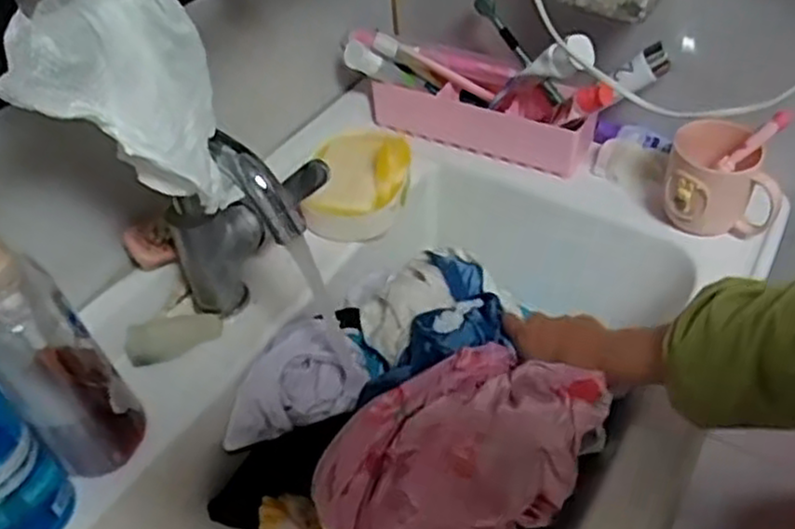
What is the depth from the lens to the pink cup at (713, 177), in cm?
71.7
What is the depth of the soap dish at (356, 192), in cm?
74.9
